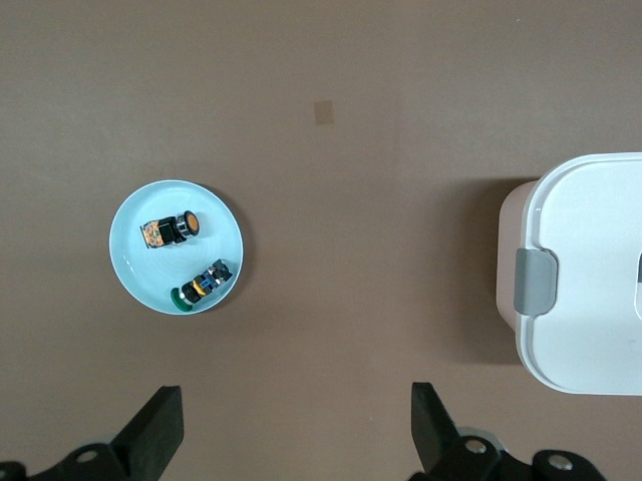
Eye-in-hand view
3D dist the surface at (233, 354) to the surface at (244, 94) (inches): 14.0
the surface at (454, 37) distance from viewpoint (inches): 18.9
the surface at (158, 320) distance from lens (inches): 21.8
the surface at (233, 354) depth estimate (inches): 21.8
